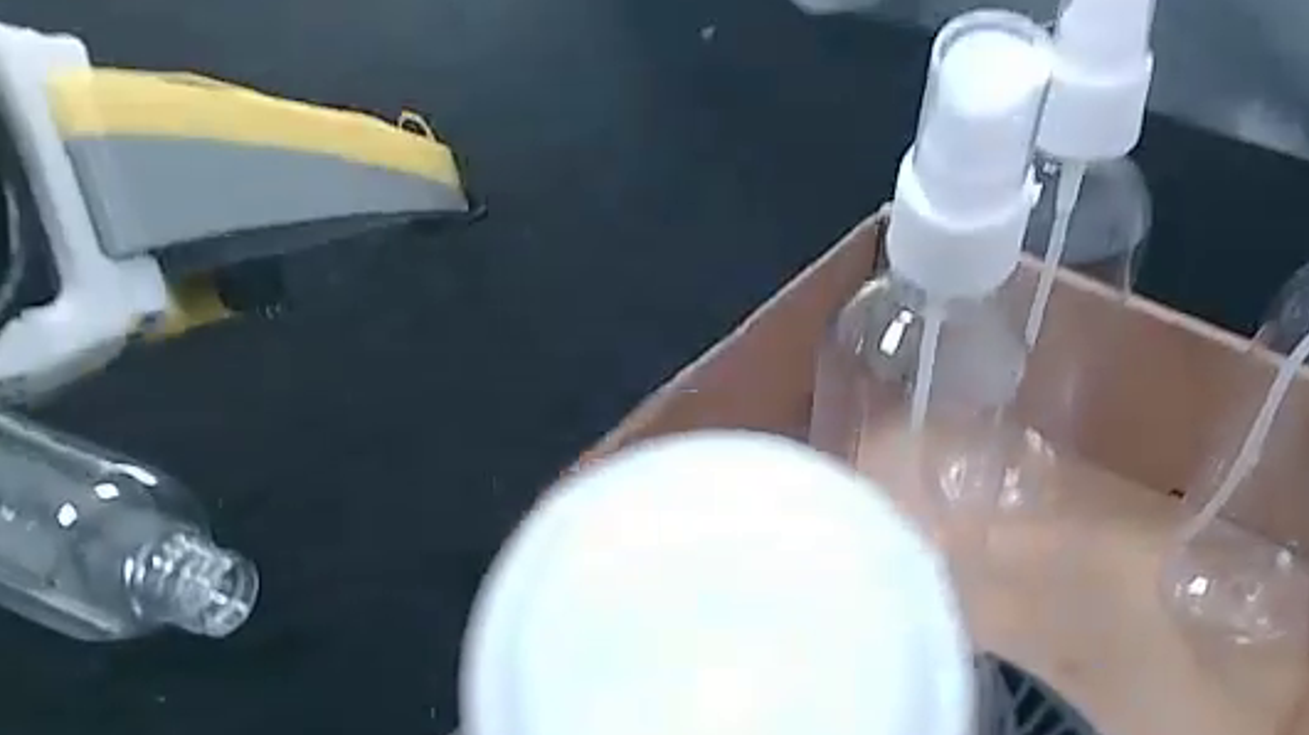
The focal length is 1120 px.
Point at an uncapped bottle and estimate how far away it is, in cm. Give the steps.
Pixel: (97, 553)
Edge pixels: (72, 638), (138, 465)
Span in pixels = √((138 - 72)² + (638 - 465)²) = 185 px
Real span ≈ 4.0 cm
Depth = focal length × real span / span in pixels = 1120 × 4.0 / 185 = 24.2 cm
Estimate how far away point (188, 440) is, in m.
0.296
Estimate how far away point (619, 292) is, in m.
0.343
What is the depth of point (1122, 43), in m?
0.214
